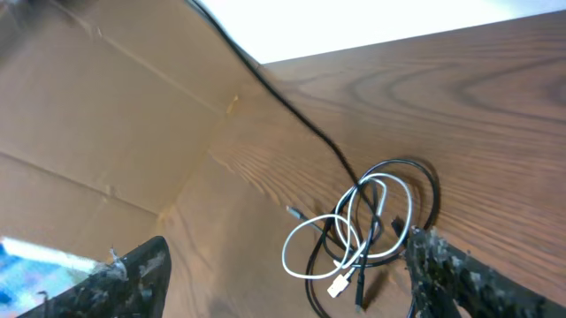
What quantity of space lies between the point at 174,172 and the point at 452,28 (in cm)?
82.0

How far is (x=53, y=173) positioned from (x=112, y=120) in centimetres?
20.8

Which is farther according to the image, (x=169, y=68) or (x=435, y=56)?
(x=169, y=68)

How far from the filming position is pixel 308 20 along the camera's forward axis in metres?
0.595

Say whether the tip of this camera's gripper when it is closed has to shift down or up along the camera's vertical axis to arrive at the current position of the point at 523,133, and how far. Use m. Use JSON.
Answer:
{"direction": "up", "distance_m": 0.058}

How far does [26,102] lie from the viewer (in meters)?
0.719

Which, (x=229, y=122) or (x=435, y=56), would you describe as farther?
(x=229, y=122)

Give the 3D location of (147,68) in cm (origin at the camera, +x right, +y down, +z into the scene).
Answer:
(-39.0, -26.2, 83.7)

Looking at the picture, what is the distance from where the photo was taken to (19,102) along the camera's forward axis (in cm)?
71.2

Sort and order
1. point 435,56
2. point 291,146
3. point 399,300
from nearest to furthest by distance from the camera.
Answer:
point 399,300 < point 435,56 < point 291,146

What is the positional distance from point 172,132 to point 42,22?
1.344ft

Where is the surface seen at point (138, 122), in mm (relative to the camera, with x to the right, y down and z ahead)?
(-423, -106, 853)

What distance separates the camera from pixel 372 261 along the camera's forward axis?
33.0cm

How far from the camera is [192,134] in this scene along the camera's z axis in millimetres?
934

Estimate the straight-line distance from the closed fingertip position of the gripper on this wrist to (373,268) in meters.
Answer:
0.270

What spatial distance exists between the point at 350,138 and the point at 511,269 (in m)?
0.268

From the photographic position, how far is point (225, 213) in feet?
2.095

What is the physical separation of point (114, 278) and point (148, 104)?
88.4cm

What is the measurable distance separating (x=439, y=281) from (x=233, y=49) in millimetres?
955

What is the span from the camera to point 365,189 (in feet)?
1.274

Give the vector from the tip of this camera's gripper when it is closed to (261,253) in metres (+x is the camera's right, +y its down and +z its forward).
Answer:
(-0.032, 0.127, 0.387)

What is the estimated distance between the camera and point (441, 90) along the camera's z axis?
0.376m

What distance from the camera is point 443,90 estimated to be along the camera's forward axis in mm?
374

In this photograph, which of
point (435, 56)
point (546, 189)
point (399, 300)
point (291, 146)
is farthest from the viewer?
point (291, 146)

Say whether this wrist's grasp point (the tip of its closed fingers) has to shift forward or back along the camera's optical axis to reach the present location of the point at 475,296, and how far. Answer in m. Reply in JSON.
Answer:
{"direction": "back", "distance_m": 0.030}

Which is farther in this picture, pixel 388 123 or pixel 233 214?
pixel 233 214

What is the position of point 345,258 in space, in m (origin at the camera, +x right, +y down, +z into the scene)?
(0.081, 0.125, 0.357)
